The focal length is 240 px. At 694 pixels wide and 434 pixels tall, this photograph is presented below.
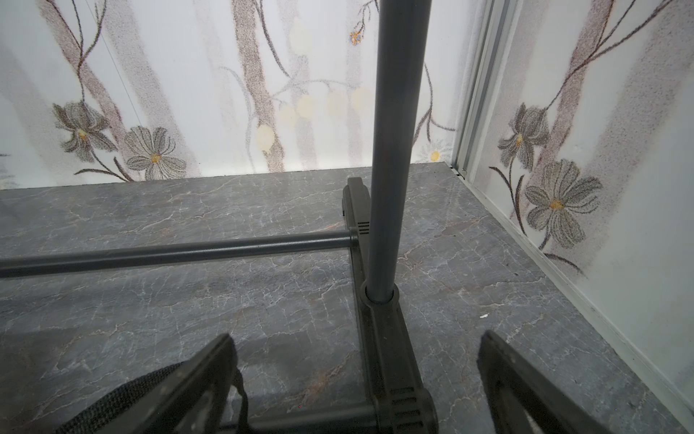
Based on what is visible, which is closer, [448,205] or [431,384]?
[431,384]

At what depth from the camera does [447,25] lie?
1.322 feet

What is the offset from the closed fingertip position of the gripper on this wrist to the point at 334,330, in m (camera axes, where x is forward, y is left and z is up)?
(0.127, 0.016, -0.051)

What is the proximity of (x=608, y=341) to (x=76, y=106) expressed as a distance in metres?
0.770

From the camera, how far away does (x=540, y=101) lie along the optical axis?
343mm

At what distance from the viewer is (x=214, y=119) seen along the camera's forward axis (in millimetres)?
449

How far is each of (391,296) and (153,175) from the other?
52.9 cm

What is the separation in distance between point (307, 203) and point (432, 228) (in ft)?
0.637

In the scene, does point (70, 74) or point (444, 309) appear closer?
point (444, 309)

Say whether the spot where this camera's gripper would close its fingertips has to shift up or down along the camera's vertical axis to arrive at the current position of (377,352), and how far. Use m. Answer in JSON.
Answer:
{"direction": "down", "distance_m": 0.043}

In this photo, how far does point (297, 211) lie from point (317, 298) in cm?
16.0

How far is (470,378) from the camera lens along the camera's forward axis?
191 mm

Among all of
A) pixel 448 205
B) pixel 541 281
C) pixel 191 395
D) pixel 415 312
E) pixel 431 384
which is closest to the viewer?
pixel 191 395

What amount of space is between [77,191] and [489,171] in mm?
745

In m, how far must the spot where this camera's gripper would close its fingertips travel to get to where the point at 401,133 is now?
0.100

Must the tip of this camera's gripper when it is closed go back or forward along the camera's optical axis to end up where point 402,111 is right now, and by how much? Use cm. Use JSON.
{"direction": "forward", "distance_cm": 2.9}

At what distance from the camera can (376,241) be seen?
17.5cm

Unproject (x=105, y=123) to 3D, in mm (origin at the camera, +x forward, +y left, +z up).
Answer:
(431, 437, 144)

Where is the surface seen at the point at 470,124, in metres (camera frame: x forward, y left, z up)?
(0.455, -0.221, 0.149)

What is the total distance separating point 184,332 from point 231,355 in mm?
172

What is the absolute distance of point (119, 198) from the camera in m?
0.410

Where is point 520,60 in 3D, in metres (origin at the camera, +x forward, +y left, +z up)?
(0.370, -0.255, 0.211)

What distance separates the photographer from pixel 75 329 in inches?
8.90

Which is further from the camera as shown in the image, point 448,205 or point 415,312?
point 448,205

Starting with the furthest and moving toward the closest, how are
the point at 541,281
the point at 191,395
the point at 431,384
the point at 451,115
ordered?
the point at 451,115 > the point at 541,281 > the point at 431,384 > the point at 191,395

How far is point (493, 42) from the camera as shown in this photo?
1.257ft

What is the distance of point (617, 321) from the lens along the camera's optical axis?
26.2 cm
